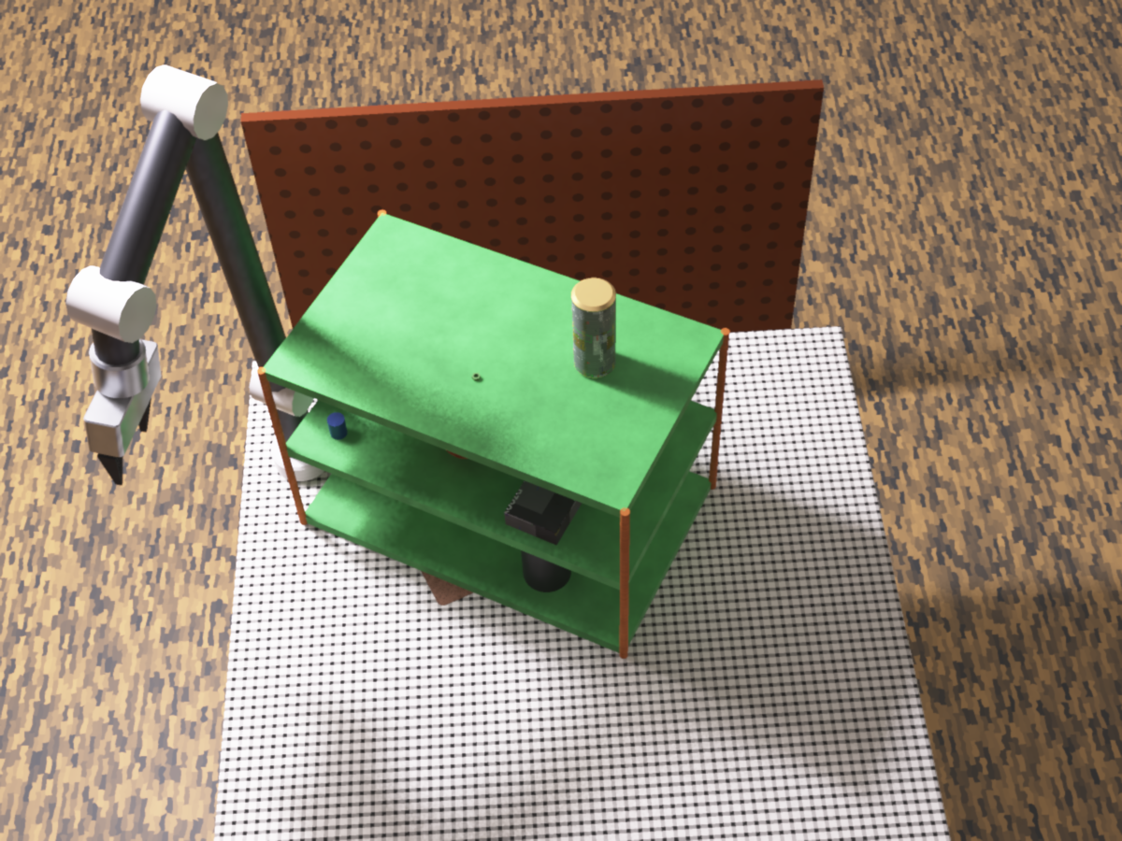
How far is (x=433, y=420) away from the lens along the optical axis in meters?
1.944

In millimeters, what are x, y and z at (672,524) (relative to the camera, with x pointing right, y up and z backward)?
(158, -147, -2235)

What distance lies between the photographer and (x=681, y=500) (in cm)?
226.0

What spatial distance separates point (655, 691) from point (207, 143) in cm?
90.9

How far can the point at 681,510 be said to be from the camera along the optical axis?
7.379 ft

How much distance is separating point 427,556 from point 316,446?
0.227m

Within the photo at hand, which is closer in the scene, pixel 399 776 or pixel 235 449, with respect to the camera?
pixel 399 776

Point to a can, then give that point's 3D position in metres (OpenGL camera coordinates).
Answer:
[594,327], at (0.040, 0.111, -1.895)

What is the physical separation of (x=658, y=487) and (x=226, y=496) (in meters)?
1.316

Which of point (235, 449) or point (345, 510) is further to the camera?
point (235, 449)

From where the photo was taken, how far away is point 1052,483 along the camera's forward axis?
3.091 m

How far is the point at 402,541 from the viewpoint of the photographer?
2230 millimetres

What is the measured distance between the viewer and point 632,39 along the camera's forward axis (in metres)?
3.928

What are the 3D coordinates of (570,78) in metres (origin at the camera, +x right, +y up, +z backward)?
(0.024, 0.830, -3.846)

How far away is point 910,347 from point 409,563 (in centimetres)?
148.4

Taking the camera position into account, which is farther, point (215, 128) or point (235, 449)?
point (235, 449)

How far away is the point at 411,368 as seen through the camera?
1.994m

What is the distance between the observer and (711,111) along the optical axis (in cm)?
257.5
